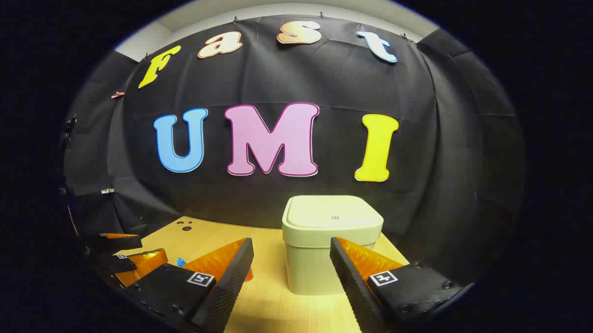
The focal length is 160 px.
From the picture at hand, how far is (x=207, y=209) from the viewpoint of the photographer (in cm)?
69.6

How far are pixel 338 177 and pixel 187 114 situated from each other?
674 mm

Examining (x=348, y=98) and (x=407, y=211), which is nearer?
(x=348, y=98)

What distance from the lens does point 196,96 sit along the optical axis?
0.50 m

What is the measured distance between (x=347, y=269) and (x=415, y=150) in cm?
67.7

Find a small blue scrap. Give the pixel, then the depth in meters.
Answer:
[180, 261], 0.338 meters

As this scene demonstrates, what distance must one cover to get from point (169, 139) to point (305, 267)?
709 millimetres

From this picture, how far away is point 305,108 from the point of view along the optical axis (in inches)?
20.44

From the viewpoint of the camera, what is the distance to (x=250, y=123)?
1.750ft

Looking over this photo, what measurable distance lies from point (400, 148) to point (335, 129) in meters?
0.29

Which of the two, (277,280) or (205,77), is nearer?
(277,280)

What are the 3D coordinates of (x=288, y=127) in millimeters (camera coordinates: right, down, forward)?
(-28, -156, 537)

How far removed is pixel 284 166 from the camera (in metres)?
0.58

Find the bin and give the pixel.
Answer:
[315,266]

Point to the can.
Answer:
(248, 275)

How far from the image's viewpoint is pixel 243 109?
52.1cm

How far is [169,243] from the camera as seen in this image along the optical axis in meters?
0.46

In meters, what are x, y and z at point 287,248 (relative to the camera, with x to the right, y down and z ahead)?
(-0.015, 0.170, 0.254)

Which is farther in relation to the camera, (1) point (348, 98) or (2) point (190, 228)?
(2) point (190, 228)

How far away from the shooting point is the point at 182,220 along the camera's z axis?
2.353ft
